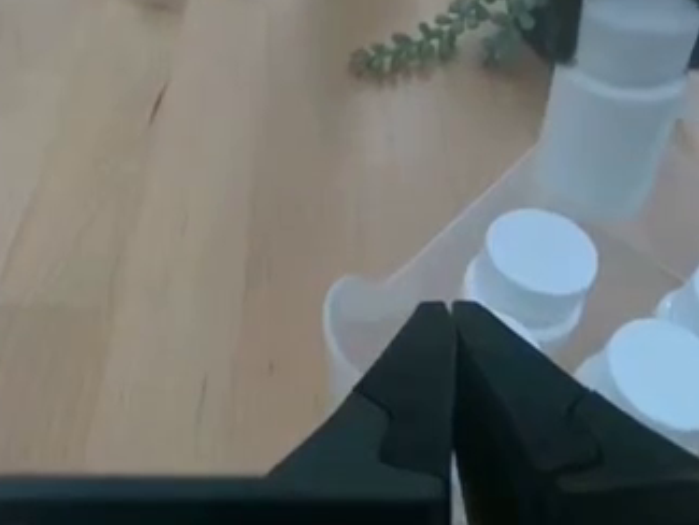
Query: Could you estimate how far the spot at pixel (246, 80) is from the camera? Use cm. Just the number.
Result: 37.2
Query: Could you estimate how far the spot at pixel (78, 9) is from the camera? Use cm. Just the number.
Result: 39.7
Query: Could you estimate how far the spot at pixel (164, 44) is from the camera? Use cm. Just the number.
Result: 38.3
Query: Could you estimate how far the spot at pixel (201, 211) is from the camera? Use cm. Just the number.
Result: 31.0
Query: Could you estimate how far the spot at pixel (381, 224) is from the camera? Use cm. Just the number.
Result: 31.7
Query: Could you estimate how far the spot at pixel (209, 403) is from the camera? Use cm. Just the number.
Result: 25.3
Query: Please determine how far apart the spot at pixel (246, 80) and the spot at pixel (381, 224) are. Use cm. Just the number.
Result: 11.9
